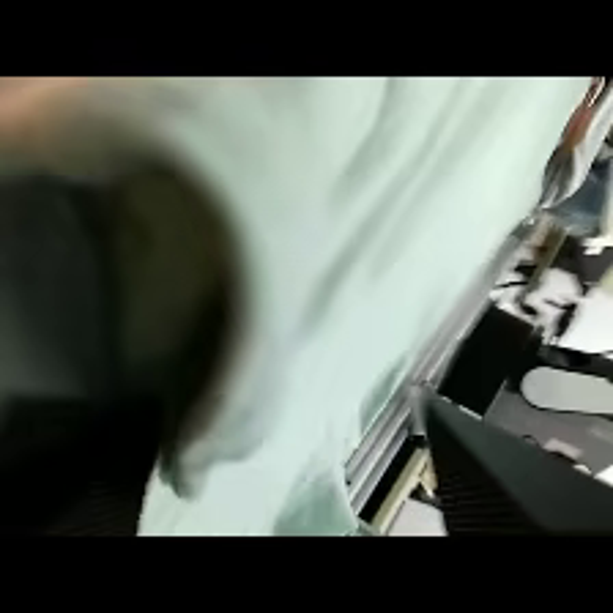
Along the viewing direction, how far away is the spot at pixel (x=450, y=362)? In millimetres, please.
798 millimetres
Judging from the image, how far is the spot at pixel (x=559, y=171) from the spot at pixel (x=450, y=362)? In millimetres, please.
340 millimetres
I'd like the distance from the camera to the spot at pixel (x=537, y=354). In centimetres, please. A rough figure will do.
80 centimetres
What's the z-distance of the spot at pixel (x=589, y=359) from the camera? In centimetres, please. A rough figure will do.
81 centimetres
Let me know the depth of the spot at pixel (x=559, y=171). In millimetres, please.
918 millimetres
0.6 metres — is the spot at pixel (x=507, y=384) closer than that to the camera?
No
